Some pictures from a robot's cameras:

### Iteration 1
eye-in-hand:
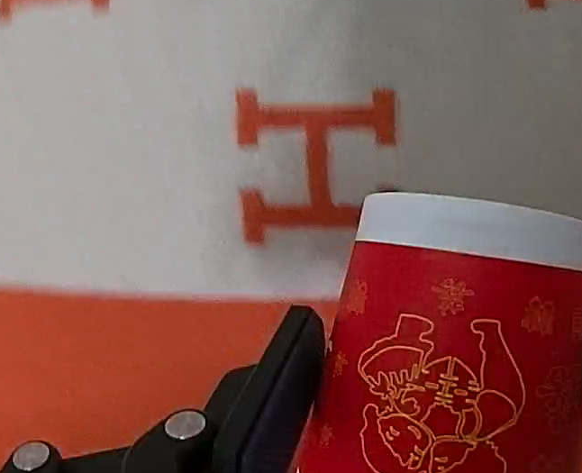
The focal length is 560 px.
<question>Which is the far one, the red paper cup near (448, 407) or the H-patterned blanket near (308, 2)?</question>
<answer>H-patterned blanket</answer>
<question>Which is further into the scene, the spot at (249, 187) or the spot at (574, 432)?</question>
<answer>spot at (249, 187)</answer>
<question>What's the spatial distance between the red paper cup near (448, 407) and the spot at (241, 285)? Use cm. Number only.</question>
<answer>8.6</answer>
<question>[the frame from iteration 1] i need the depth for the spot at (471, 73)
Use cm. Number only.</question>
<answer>14.6</answer>
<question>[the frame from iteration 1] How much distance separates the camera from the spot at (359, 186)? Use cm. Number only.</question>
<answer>15.4</answer>

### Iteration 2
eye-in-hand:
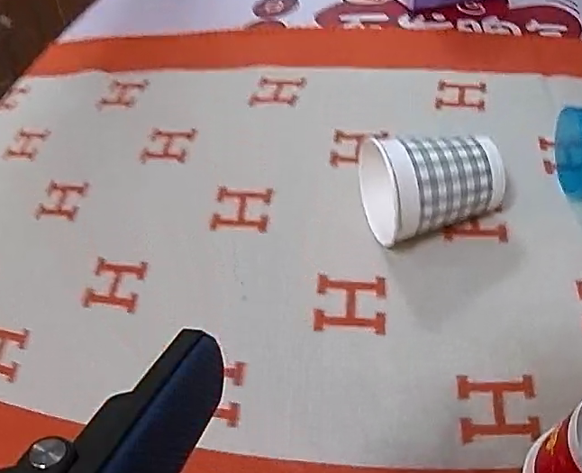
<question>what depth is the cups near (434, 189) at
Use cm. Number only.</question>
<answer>33.8</answer>
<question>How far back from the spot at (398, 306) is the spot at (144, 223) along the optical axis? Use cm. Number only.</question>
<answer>8.2</answer>
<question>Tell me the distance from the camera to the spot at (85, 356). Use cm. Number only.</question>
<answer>35.9</answer>
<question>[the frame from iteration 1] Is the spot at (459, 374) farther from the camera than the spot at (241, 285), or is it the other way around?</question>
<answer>spot at (241, 285)</answer>
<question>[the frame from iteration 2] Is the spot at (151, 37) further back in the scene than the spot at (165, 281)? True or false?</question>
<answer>True.</answer>
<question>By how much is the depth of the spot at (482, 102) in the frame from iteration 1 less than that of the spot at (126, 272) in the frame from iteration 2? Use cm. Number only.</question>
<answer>25.3</answer>
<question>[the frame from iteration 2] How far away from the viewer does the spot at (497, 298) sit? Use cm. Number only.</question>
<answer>33.7</answer>
